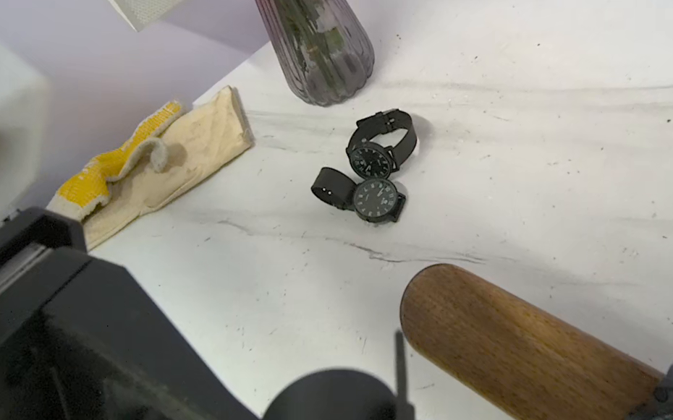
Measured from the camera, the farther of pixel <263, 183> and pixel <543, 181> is pixel <263, 183>.
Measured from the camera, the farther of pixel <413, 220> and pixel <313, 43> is pixel <313, 43>.
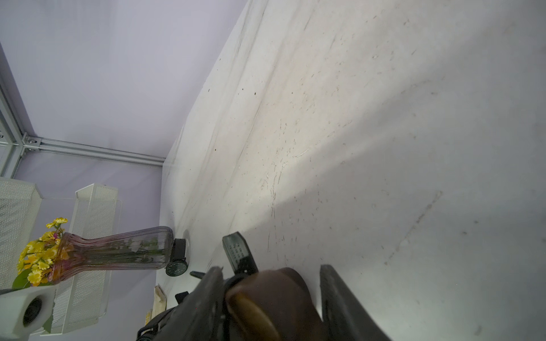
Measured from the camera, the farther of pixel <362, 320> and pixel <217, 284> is pixel <217, 284>.
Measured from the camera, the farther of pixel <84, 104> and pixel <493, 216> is pixel <84, 104>.
